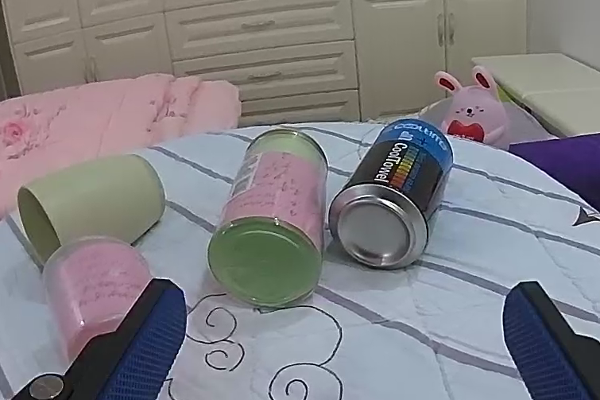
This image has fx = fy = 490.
Question: Let's figure out how wide the blue can at 384,209 is.
Answer: 2.2 inches.

Question: What's the distance from my viewpoint to the pink-labelled jar at 97,277?
Answer: 9.0 inches.

